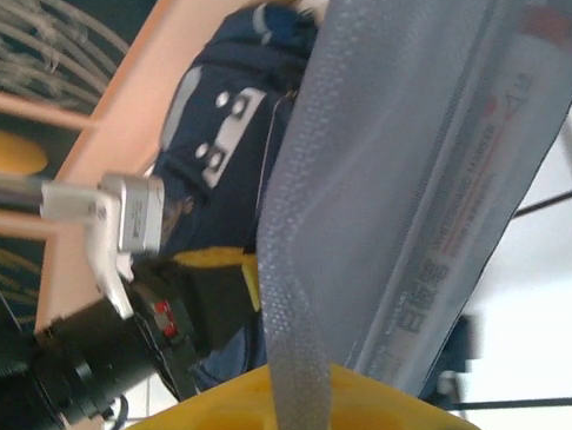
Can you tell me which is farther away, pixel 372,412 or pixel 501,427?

pixel 501,427

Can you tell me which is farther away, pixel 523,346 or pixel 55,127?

pixel 55,127

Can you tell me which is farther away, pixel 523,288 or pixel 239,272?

pixel 239,272

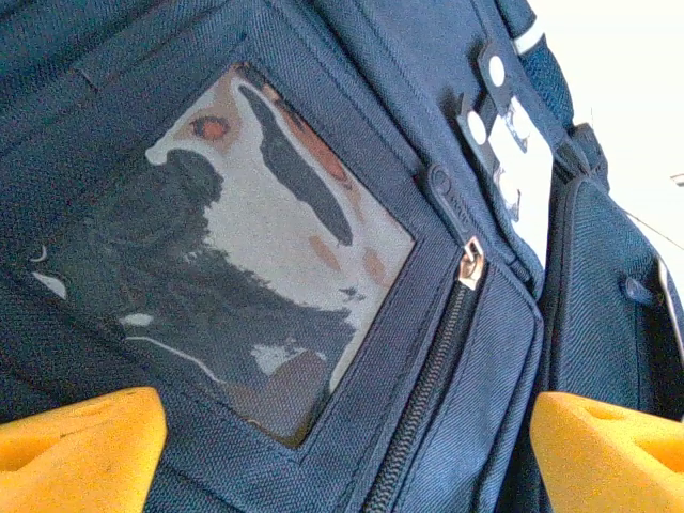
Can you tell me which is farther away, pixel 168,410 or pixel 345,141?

pixel 345,141

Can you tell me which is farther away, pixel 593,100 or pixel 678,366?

pixel 593,100

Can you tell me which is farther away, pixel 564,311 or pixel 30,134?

pixel 564,311

